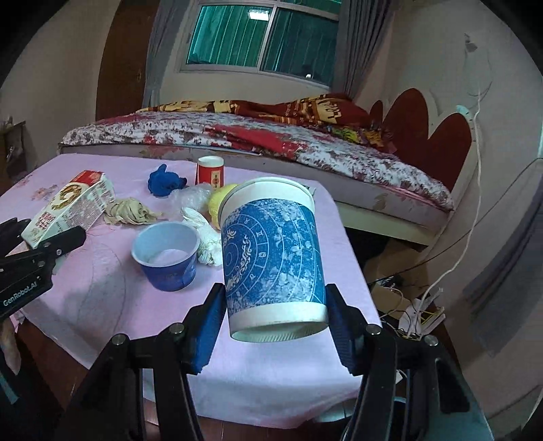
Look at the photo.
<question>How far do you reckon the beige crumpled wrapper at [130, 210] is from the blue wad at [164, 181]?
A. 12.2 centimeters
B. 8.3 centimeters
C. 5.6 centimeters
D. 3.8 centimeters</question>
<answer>A.</answer>
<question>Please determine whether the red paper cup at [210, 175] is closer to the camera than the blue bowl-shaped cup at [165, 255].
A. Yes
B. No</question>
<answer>B.</answer>
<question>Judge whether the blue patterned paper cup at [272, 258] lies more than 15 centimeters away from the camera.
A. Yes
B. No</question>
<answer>B.</answer>
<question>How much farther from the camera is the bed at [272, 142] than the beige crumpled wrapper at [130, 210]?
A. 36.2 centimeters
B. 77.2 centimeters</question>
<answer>A.</answer>
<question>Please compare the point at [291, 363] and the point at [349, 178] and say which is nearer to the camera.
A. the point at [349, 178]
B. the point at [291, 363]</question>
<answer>B.</answer>
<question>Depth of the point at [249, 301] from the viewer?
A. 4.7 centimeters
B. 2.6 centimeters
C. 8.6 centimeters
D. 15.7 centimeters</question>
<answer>C.</answer>
